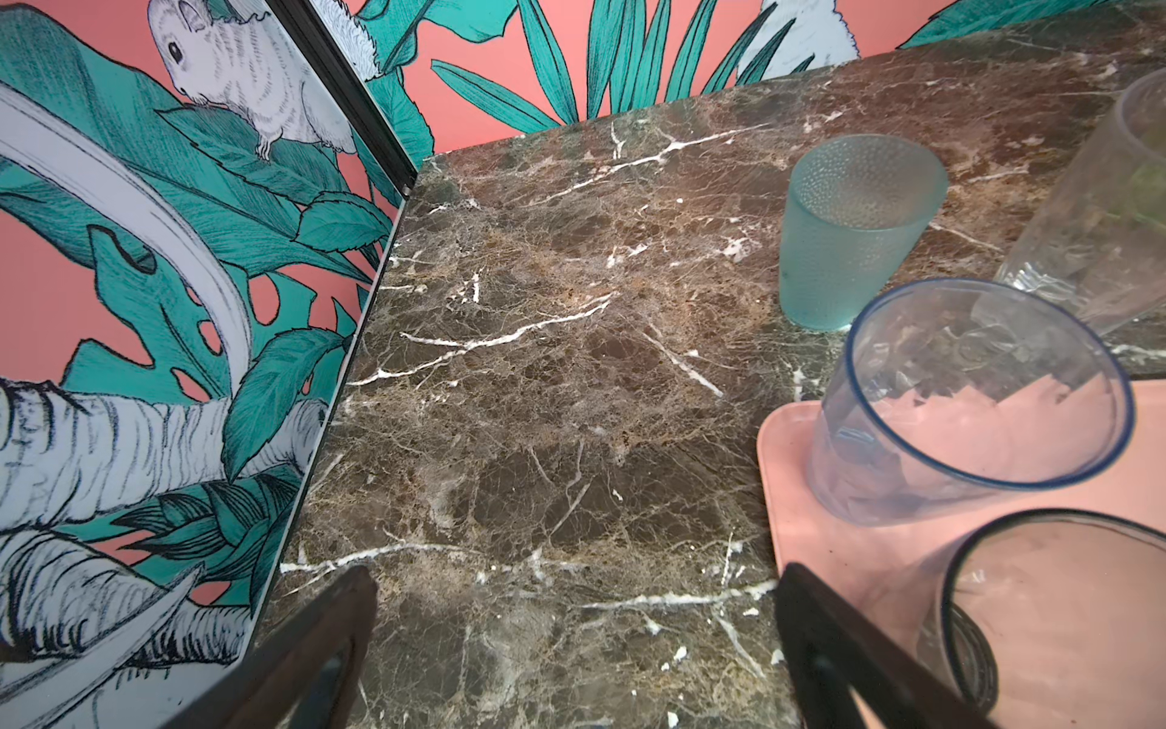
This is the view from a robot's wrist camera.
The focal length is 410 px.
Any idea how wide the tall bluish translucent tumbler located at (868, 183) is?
approximately 7.8 centimetres
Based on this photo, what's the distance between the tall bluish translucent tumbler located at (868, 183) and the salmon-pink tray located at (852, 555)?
approximately 21.0 centimetres
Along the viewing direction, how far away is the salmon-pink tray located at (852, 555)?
approximately 24.9 centimetres
